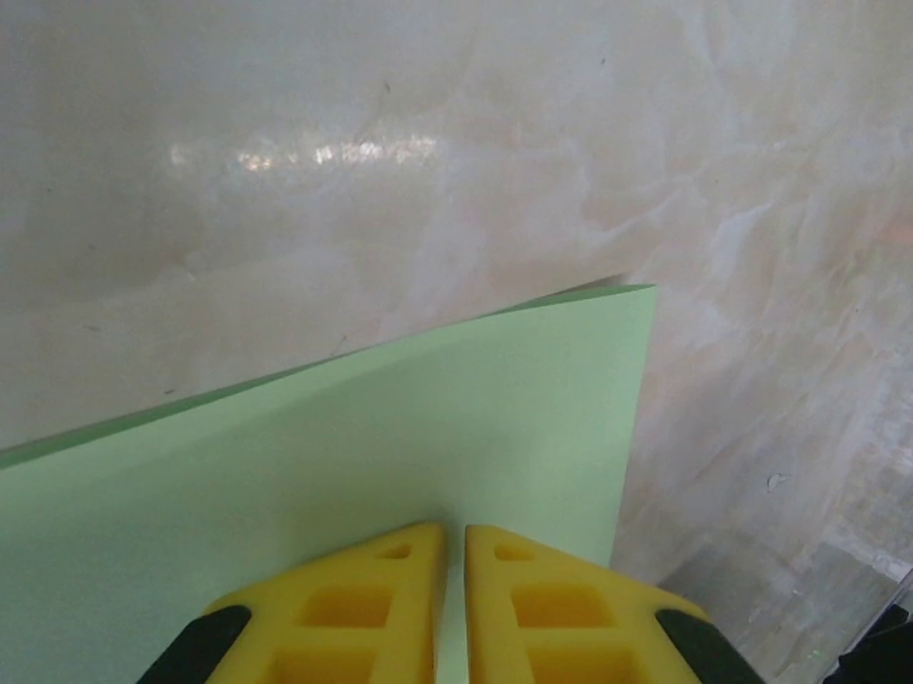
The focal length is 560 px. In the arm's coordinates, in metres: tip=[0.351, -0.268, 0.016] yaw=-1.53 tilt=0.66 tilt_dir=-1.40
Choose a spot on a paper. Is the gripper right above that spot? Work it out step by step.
Paper: at (492, 419)
Where the gripper would land: (449, 549)
Error right in the picture ≈ 0.008 m
Error up in the picture ≈ 0.023 m
Picture right, in the arm's axes = (cos(yaw), sin(yaw)) = (cos(-1.53), sin(-1.53)) = (0.041, -0.999)
Picture up, in the arm's axes = (-sin(yaw), cos(yaw)) = (0.999, 0.041)
Move = error right · picture right + error up · picture up = 0.008 · (0.041, -0.999) + 0.023 · (0.999, 0.041) = (0.023, -0.007) m
Target = tip + move = (0.351, -0.268) + (0.023, -0.007) = (0.374, -0.275) m
Length of the move = √(0.023² + (-0.007)²) = 0.024 m
Lined up (within 0.02 m)? 0.024 ≥ 0.02, so no
